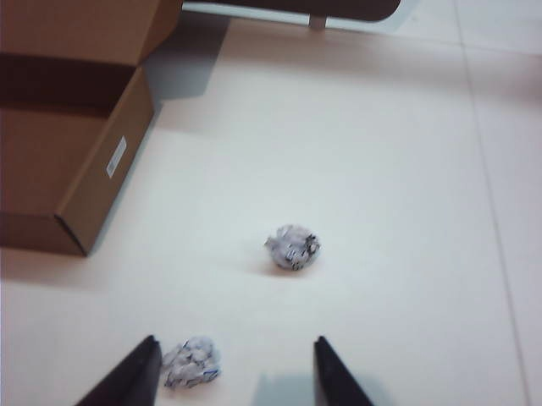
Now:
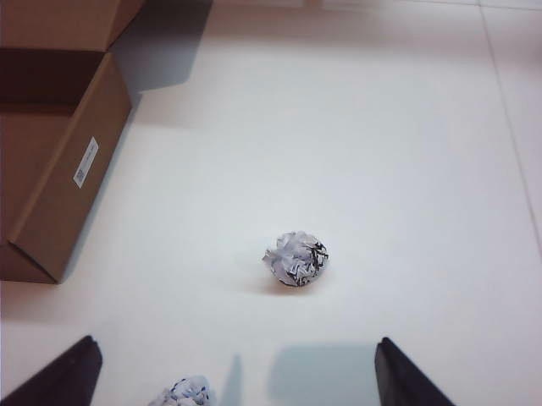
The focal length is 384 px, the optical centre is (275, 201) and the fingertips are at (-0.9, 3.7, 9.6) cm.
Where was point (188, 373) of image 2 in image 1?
[196, 333]
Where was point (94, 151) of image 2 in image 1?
[123, 148]
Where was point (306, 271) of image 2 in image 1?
[300, 257]
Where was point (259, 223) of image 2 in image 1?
[262, 217]
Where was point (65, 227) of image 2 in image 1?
[97, 209]
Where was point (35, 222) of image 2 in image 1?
[75, 202]
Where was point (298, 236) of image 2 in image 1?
[295, 228]
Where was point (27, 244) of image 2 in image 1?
[68, 218]
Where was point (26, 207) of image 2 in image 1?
[70, 189]
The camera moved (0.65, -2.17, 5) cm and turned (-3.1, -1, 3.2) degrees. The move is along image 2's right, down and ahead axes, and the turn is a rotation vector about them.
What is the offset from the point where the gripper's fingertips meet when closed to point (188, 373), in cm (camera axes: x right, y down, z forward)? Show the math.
Match in image 1: (196, 333)
Lens distortion: small
With the camera's turn undone = (196, 333) rotated by (3.1, 1, -3.2) degrees = (211, 314)
Parallax in y = 314 - 373 = -59 px
Pixels from centre = 314 - 201 = 113 px
Depth = (focal length · move down - pixels from centre · move ahead) / parallax = (384 · (-2.17) - 113 · 5) / (-59) = (-833.28 - 565) / (-59) = -1398.28 / (-59) = 23.7 cm
Right of the camera = (x - centre x) · depth / focal length = (188 - 275) · 23.7 / 384 = -5.4 cm
Down from the camera = (y - centre y) · depth / focal length = (373 - 201) · 23.7 / 384 = 10.6 cm
Offset = (right, down, depth) - fingertips = (-5.4, 10.6, 23.7) - (-0.9, 3.7, 9.6) = (-4.5, 6.9, 14.1) cm
Between the fingers? no
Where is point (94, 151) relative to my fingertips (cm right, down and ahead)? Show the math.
Match in image 1: (123, 148)
Lens distortion: small
With the camera's turn undone = (123, 148) rotated by (3.1, 1, -3.2) degrees = (126, 136)
Parallax in x = 126 - 94 = 32 px
Pixels from centre = 126 - 275 = -149 px
Depth = (focal length · move right - pixels from centre · move ahead) / parallax = (384 · 0.65 - (-149) · 5) / 32 = (249.6 - (-745)) / 32 = 994.6 / 32 = 31.1 cm
Right of the camera = (x - centre x) · depth / focal length = (94 - 275) · 31.1 / 384 = -14.7 cm
Down from the camera = (y - centre y) · depth / focal length = (151 - 201) · 31.1 / 384 = -4.0 cm
Offset = (right, down, depth) - fingertips = (-14.7, -4.0, 31.1) - (-0.9, 3.7, 9.6) = (-13.8, -7.7, 21.5) cm
Between the fingers? no
